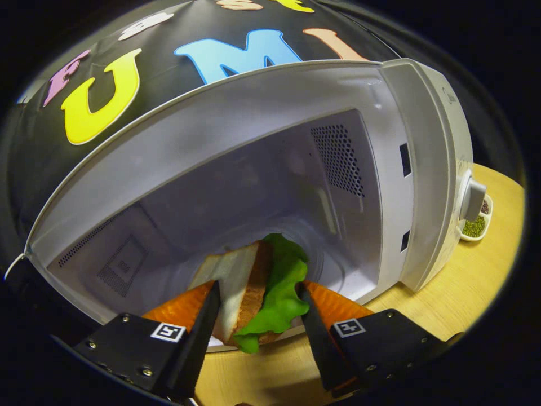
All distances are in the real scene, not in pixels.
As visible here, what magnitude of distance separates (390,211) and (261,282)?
103 mm

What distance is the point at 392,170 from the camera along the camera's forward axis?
8.9cm

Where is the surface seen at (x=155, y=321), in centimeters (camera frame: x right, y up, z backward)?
(-5.2, -6.3, -5.4)

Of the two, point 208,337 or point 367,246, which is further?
point 367,246

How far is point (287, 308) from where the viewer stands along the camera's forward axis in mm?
96

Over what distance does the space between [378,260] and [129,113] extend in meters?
0.53

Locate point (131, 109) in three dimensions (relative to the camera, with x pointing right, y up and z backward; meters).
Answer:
(-0.319, 0.256, -0.275)

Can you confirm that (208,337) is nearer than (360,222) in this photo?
Yes

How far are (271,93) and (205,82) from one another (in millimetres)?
401

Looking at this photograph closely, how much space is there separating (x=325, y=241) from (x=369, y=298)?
0.353 ft

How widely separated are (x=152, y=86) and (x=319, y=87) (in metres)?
0.46

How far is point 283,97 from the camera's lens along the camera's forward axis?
6.4 centimetres

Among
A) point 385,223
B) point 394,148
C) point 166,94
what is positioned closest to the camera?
point 394,148

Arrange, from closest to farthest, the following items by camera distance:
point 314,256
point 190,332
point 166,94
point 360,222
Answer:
point 190,332
point 360,222
point 314,256
point 166,94

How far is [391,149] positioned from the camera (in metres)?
0.08

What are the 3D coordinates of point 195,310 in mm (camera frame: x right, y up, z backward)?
(-41, -70, -80)

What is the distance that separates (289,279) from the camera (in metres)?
0.11

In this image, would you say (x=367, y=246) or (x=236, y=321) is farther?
(x=367, y=246)

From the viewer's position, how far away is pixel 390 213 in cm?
10.2

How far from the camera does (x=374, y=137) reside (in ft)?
0.26

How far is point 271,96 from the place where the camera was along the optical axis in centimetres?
6.2

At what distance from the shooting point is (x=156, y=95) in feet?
0.95
